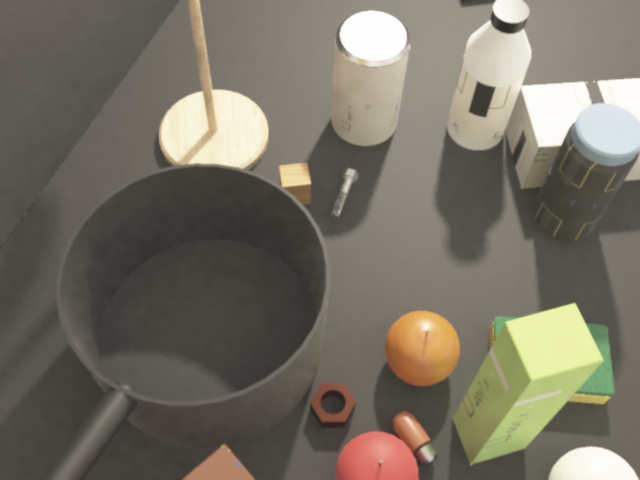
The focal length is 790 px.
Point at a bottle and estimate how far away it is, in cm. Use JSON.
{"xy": [490, 77], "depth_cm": 69.4}
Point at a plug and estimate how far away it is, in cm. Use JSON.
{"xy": [414, 438], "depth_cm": 61.9}
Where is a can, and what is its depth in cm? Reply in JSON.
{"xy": [368, 77], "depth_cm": 69.2}
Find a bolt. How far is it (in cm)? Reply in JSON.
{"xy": [348, 180], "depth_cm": 75.0}
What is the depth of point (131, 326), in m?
0.68
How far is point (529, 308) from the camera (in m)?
0.70
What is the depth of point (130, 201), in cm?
63.3
